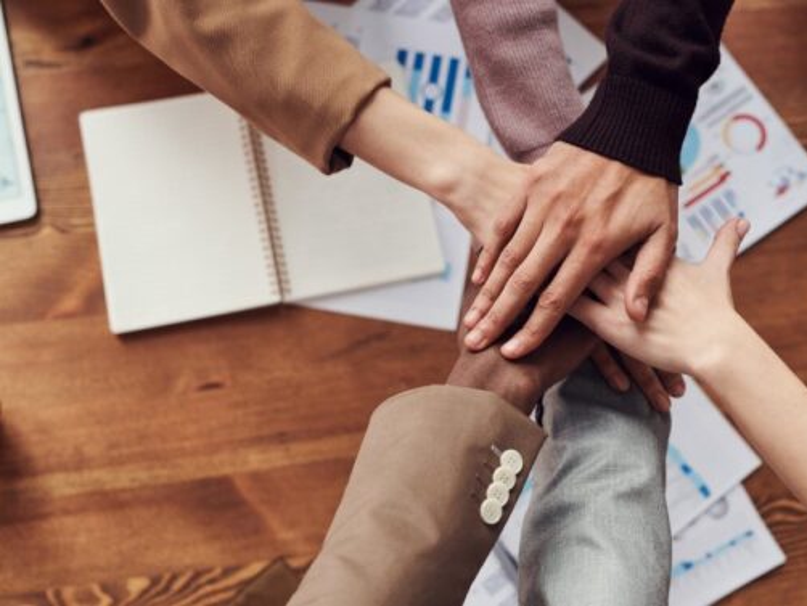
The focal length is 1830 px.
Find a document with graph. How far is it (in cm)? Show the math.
Pixel: (740, 164)
Edges: (730, 53), (740, 249)
Span in pixels = sqrt((740 - 730)^2 + (249 - 53)^2) = 196 px
Physical span ≈ 18.4 cm
Depth = focal length * physical span / span in pixels = 1830 * 18.4 / 196 = 171.8 cm
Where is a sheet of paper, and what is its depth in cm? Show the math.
Pixel: (687, 463)
Edges: (500, 540), (741, 438)
Span in pixels = sqrt((741 - 500)^2 + (540 - 438)^2) = 262 px
Physical span ≈ 23.9 cm
Depth = focal length * physical span / span in pixels = 1830 * 23.9 / 262 = 166.9 cm
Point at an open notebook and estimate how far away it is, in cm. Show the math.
Pixel: (235, 217)
Edges: (94, 195), (441, 253)
Span in pixels = sqrt((441 - 94)^2 + (253 - 195)^2) = 352 px
Physical span ≈ 32.5 cm
Depth = focal length * physical span / span in pixels = 1830 * 32.5 / 352 = 169.0 cm
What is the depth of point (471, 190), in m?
1.56
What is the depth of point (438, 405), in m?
1.39
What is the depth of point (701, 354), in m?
1.52
